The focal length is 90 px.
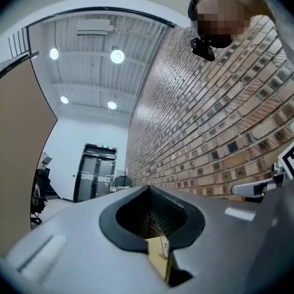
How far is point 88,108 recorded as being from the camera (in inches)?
189.14

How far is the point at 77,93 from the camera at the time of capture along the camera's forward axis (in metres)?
3.788

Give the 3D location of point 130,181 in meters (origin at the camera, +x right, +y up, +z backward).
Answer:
(-0.421, -0.898, -2.126)

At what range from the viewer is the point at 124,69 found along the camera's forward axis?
3189 mm

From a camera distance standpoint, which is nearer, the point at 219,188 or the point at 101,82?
the point at 219,188

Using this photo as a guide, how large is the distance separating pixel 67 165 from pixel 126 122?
13.819 ft

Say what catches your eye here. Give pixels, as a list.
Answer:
- card stand (164, 249)

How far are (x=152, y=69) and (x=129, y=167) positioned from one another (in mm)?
3246

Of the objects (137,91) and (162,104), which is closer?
(162,104)

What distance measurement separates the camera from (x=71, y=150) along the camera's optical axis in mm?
3601

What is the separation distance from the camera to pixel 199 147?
0.493m

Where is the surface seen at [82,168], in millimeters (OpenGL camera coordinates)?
(-3167, -1074, -3619)

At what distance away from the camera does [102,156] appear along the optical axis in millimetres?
4228

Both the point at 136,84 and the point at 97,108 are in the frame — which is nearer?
the point at 136,84

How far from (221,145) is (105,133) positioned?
17.147 ft

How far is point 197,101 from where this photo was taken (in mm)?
538

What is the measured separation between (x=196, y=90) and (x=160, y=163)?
2.534ft

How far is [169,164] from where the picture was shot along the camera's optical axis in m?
0.782
